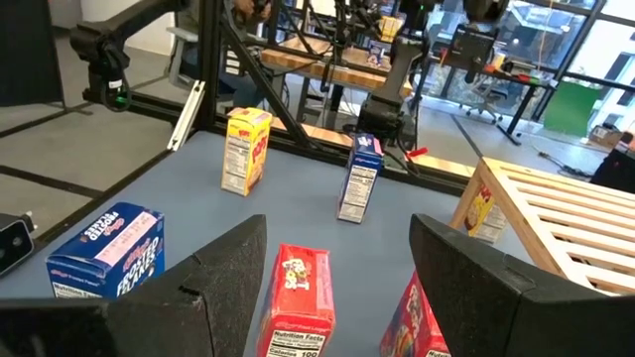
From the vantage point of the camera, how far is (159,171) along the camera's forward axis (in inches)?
20.97

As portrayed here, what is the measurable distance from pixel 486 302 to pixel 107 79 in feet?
2.696

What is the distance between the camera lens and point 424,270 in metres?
0.095

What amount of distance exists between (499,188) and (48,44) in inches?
120.61

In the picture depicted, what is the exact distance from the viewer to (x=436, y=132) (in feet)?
12.343

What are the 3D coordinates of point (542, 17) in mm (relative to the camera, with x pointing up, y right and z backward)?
(1992, 2859, -4013)

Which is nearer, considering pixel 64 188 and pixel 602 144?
pixel 64 188

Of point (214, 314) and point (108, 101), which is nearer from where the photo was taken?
point (214, 314)

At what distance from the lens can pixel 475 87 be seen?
4535 millimetres

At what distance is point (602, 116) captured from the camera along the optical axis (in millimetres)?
4485

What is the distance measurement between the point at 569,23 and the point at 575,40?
23.7cm

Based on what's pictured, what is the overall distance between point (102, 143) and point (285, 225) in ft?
7.125

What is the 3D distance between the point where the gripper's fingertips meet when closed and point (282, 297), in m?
0.130

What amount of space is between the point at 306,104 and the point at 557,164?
9.644 feet

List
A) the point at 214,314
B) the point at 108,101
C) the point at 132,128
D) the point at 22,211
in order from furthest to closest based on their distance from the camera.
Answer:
the point at 132,128, the point at 22,211, the point at 108,101, the point at 214,314

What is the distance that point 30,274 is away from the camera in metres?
0.323

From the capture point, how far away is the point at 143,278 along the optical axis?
262 mm

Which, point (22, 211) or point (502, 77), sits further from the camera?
point (502, 77)

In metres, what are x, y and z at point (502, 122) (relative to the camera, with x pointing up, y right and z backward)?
(0.766, 2.688, -4.592)

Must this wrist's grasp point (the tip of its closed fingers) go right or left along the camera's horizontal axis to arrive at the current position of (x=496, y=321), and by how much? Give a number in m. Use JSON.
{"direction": "right", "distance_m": 0.026}

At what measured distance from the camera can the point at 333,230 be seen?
49.3cm

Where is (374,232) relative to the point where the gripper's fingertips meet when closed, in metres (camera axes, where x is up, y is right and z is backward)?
(-0.071, 0.084, -0.400)

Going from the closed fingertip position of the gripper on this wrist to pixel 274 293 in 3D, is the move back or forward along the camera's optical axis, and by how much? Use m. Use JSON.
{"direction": "forward", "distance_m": 0.116}

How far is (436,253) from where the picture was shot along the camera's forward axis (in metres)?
0.088

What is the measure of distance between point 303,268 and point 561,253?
0.677 feet

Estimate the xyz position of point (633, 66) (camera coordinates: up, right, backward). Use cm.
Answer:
(140.3, 411.0, -413.6)

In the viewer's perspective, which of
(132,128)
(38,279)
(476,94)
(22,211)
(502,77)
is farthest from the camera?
(476,94)
